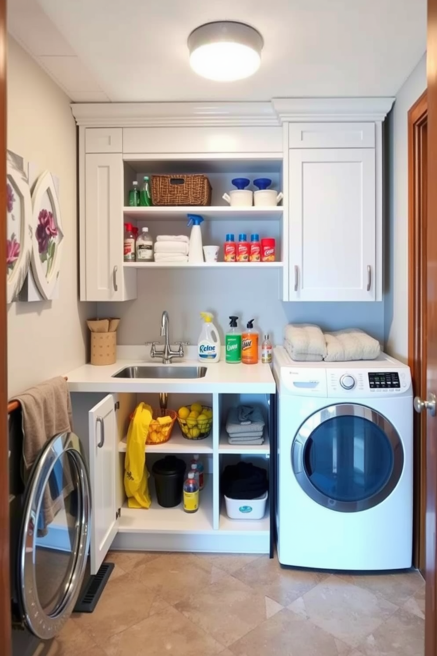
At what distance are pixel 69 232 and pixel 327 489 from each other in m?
1.78

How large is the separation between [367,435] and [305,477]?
0.33m

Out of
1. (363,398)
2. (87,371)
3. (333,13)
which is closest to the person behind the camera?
(333,13)

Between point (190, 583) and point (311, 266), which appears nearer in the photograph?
point (190, 583)

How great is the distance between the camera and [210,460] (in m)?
2.84

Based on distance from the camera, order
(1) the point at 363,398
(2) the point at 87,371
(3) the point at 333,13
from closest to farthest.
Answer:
1. (3) the point at 333,13
2. (1) the point at 363,398
3. (2) the point at 87,371

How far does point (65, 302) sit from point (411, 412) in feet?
5.70

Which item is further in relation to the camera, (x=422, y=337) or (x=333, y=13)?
(x=422, y=337)

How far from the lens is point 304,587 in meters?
2.02

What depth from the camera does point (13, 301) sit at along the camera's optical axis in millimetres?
1756

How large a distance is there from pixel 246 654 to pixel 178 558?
67 cm

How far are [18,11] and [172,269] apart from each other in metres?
1.46

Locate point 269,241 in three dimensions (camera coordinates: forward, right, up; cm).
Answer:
(251, 28, 47)

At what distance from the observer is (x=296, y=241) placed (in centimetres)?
242

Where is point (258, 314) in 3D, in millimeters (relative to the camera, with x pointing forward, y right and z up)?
(2801, 243, 79)

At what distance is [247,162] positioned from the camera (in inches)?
99.4

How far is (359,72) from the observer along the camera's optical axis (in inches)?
82.3

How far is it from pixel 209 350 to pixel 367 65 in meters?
1.61

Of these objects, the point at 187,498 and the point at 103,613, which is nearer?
the point at 103,613

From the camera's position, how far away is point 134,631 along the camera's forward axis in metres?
1.75

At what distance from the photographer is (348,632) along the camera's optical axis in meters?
1.75

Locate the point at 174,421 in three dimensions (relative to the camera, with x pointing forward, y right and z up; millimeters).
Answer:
(2545, -242, -515)

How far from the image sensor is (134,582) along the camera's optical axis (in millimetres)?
2047
